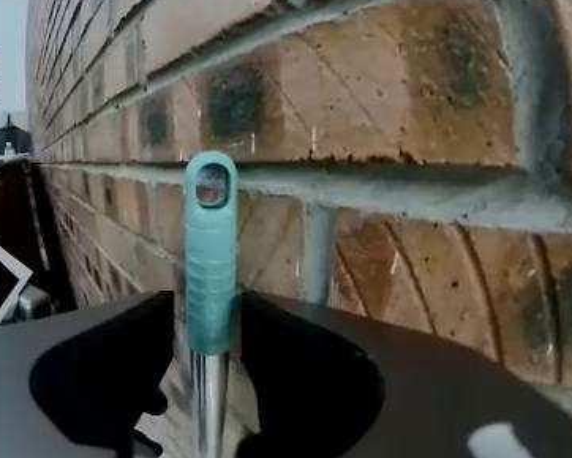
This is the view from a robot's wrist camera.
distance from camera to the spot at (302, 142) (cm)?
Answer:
8.2 cm
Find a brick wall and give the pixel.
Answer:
(410, 97)
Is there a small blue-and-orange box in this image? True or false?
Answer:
False
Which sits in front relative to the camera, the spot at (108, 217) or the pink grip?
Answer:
Pink grip not found
